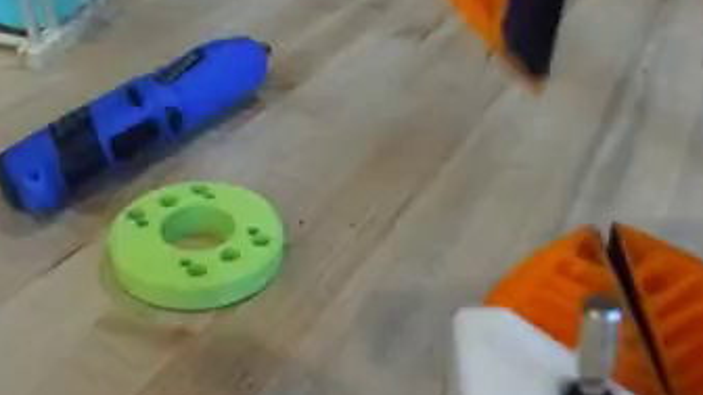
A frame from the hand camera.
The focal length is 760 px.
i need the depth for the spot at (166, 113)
approximately 48 cm
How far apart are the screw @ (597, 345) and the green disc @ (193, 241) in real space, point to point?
approximately 32 cm
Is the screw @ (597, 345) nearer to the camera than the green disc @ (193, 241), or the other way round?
the screw
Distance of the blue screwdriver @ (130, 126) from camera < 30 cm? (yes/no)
no
